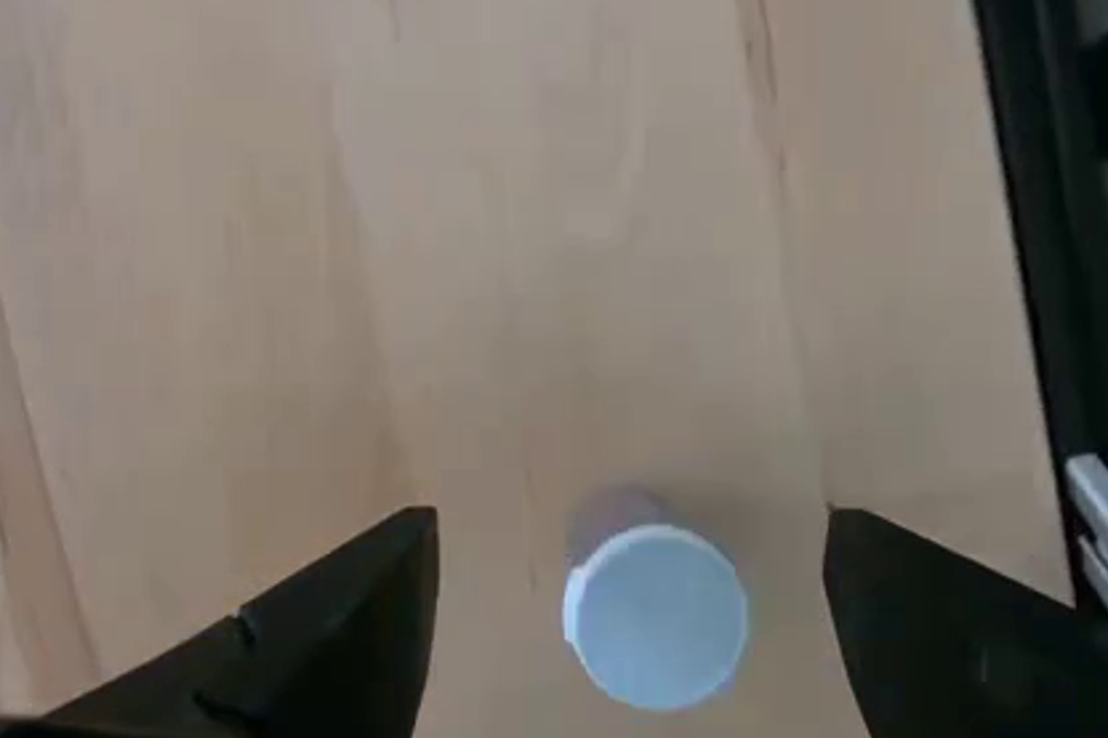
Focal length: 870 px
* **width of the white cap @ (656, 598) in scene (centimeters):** 3
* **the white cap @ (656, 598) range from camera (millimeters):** 132
